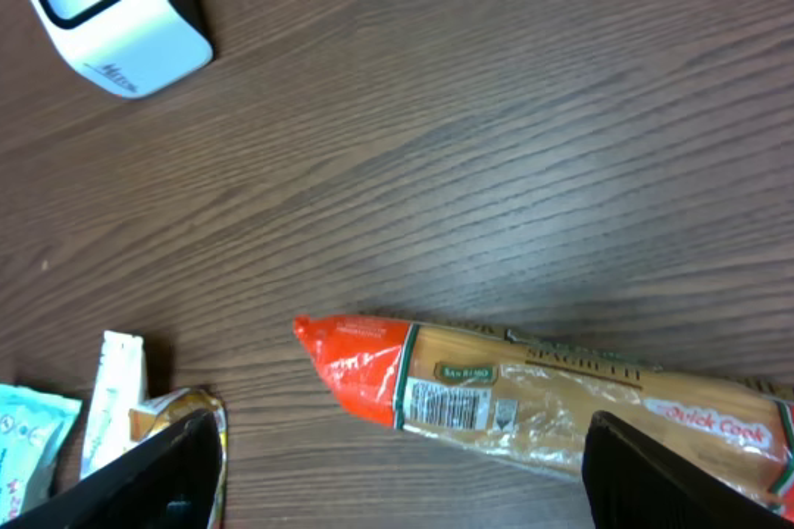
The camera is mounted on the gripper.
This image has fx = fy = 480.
end effector lateral offset to the barcode at <444, 406>	right: 2.2 centimeters
forward distance from the jaw tips along the gripper's axis to the barcode at <444, 406>	12.0 centimeters
depth to the teal packet at <27, 418>	35.9 centimeters
lateral gap from the fingertips to the teal packet at <27, 418>	left: 28.5 centimeters
